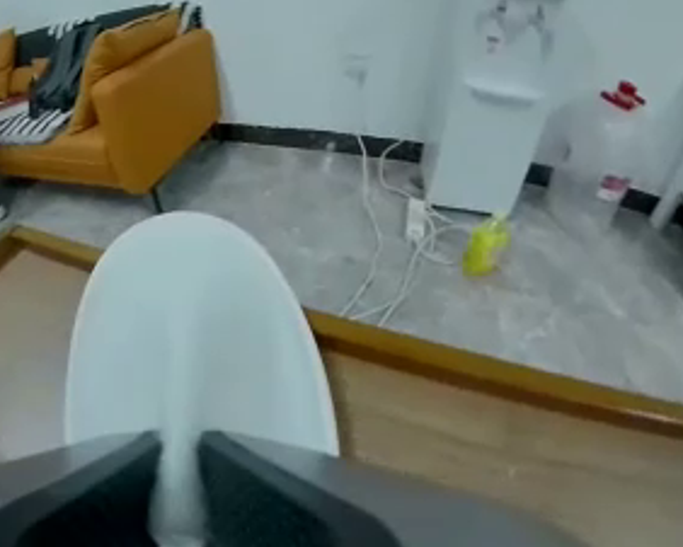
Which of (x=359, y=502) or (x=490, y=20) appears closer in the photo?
(x=359, y=502)

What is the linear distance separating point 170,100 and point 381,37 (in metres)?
0.776

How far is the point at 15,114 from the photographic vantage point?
1013mm

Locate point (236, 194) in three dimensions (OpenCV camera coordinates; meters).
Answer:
(-0.382, -0.301, 1.331)

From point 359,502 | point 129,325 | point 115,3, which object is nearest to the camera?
point 359,502

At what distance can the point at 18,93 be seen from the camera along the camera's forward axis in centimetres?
117.4

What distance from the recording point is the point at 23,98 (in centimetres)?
110.8

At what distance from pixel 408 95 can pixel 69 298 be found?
1431 millimetres

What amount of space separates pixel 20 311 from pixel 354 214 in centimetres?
119.1

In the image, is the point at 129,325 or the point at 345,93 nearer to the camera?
the point at 129,325

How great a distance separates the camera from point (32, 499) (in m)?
0.045

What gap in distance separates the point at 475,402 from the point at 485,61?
108.9cm

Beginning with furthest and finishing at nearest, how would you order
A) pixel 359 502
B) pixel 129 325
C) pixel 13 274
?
1. pixel 13 274
2. pixel 129 325
3. pixel 359 502

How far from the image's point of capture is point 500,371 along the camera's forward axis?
6.99 inches

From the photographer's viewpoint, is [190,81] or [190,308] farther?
[190,81]

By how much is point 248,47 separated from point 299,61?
0.213 meters

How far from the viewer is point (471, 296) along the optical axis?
1113 mm

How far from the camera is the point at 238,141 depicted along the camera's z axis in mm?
1600

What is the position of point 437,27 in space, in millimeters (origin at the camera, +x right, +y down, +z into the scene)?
(378, -804, 1172)

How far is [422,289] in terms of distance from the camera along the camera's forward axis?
1.111 metres

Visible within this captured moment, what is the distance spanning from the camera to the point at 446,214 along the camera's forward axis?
1327mm

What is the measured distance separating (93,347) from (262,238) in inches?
42.80

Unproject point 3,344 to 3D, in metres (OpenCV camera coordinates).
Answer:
(-0.182, 0.044, 0.142)
